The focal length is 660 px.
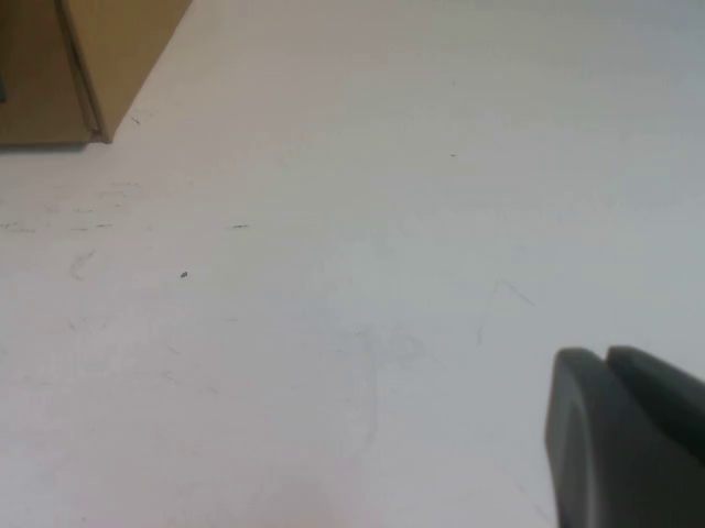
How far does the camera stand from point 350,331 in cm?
30.7

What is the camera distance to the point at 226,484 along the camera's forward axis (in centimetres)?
24.9

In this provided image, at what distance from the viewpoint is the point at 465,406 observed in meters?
0.27

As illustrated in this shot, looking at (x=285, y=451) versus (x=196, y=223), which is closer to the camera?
(x=285, y=451)

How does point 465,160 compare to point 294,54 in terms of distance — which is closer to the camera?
point 465,160

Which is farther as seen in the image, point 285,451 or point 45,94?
point 45,94

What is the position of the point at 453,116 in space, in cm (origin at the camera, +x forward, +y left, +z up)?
(46.0, -7.6, 10.8)

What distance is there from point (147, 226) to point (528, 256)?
20.8 centimetres

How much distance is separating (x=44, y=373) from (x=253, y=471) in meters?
0.11

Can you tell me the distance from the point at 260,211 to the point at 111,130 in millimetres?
135

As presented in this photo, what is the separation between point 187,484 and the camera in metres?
0.25

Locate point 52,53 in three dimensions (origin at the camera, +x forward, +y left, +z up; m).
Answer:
(0.392, 0.170, 0.128)

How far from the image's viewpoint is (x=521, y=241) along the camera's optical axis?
0.35 m

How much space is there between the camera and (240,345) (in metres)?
0.30

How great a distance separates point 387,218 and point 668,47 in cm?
32.3

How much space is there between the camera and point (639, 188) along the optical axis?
387 millimetres

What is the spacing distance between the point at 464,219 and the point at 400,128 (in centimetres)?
11.0

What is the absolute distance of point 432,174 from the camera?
40.6cm

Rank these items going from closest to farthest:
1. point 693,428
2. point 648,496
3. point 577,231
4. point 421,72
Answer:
point 648,496 < point 693,428 < point 577,231 < point 421,72

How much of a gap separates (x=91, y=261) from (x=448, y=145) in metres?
0.23

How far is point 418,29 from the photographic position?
0.58m

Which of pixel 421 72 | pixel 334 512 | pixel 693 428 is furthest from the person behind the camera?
pixel 421 72

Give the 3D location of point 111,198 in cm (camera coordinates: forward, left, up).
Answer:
(39.6, 13.7, 4.3)
